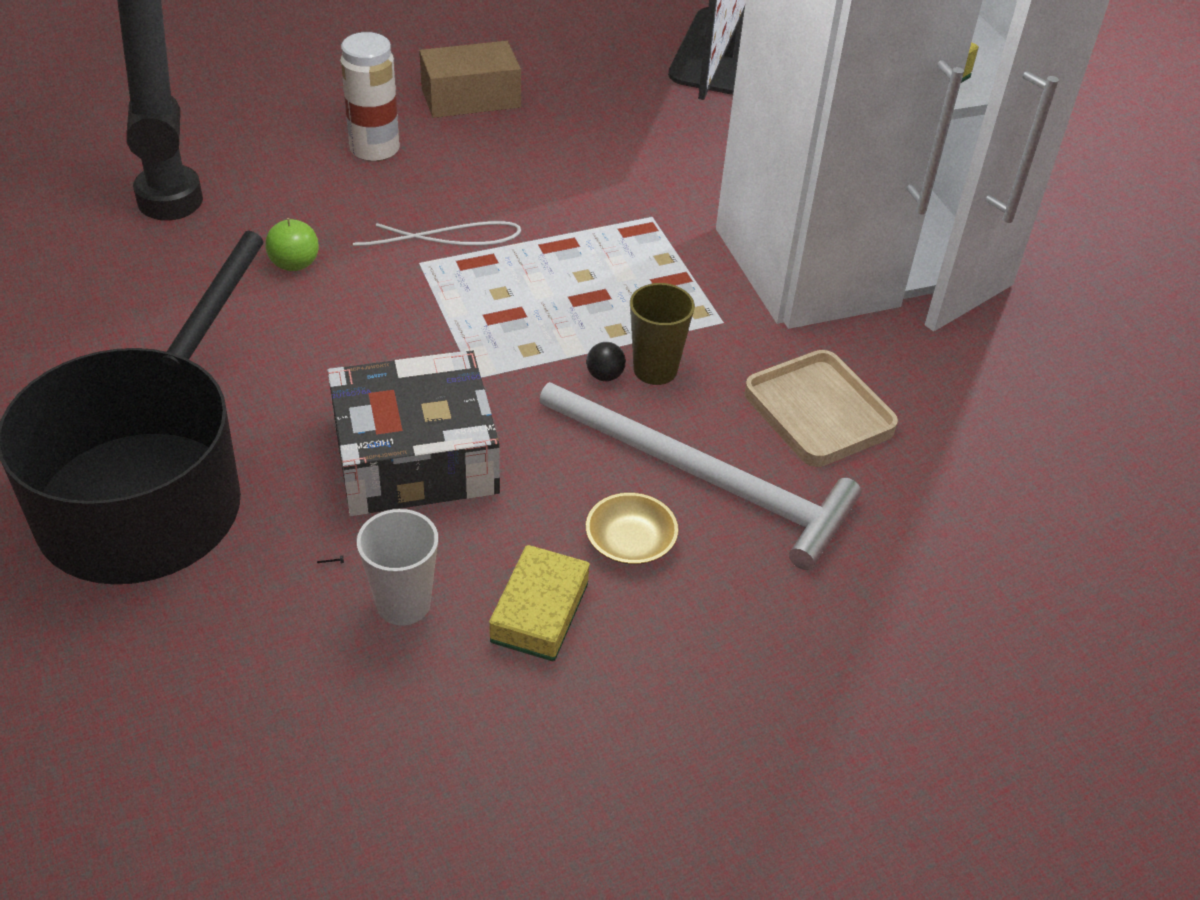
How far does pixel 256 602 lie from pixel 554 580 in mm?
273

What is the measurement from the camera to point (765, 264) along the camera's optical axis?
154.4 centimetres

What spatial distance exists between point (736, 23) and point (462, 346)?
2.142 feet

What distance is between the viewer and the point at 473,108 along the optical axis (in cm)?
181.6

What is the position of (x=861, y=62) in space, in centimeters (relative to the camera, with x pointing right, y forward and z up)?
(25.1, 130.6, 37.3)

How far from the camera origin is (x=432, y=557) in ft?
3.860

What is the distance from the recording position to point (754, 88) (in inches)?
58.13

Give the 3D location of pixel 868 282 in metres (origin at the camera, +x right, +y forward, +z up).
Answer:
(0.302, 1.527, 0.188)

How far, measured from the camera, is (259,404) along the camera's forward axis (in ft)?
4.654

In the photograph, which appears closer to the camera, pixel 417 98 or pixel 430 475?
pixel 430 475

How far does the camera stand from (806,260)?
4.825 ft

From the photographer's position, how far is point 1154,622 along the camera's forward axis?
1.272 metres

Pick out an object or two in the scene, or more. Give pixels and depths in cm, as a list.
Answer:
- jar [370, 96]: 165.9 cm

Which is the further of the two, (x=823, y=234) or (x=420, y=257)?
(x=420, y=257)

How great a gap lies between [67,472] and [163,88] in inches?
18.53

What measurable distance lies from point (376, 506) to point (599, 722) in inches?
12.49

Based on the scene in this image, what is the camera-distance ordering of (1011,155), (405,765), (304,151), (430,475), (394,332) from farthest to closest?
(304,151) → (394,332) → (1011,155) → (430,475) → (405,765)

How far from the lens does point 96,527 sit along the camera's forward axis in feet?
3.892
